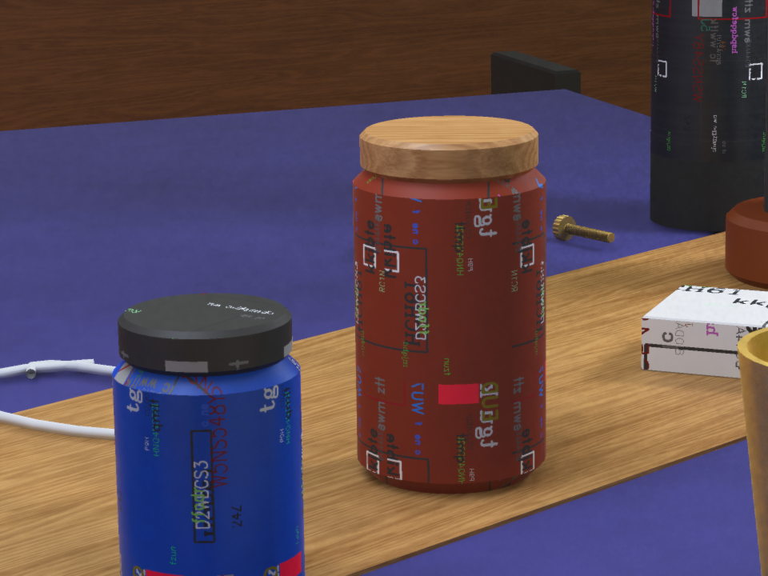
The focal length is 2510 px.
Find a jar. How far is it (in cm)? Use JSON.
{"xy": [208, 438], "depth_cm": 81.0}
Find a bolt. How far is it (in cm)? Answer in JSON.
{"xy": [570, 229], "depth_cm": 140.8}
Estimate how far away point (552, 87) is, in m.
3.660
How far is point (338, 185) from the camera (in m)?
1.587
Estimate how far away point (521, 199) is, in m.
0.943
